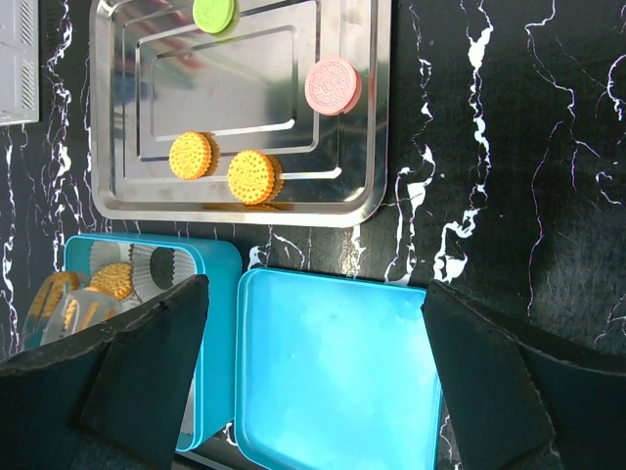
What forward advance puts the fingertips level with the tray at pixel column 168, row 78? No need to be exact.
about 301 millimetres
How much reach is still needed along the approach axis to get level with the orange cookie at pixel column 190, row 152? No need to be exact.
about 223 millimetres
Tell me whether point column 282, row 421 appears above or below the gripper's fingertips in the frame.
below
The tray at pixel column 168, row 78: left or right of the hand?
left
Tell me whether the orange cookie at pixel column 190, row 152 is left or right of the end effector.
left
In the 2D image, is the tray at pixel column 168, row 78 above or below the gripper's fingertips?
above
